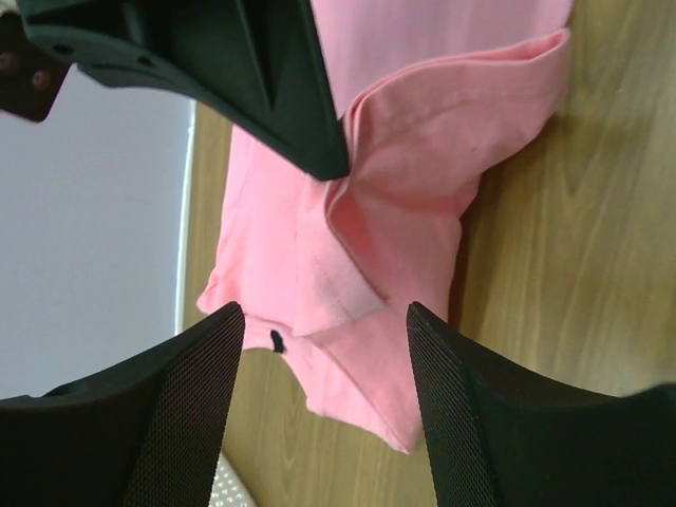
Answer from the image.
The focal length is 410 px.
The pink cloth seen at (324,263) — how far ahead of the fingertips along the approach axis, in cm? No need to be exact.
~2 centimeters
